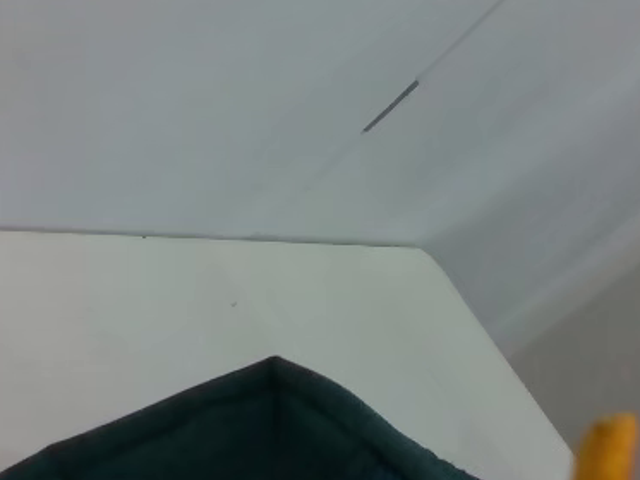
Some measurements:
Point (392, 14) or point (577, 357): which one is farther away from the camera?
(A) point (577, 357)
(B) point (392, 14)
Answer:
(A) point (577, 357)
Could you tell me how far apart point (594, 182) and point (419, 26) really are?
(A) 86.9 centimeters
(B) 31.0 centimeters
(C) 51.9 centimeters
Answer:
(C) 51.9 centimeters
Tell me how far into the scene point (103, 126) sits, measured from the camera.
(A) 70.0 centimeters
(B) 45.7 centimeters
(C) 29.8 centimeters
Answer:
(B) 45.7 centimeters
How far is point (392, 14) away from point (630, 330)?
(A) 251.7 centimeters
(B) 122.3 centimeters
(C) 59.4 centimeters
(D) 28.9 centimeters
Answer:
(B) 122.3 centimeters
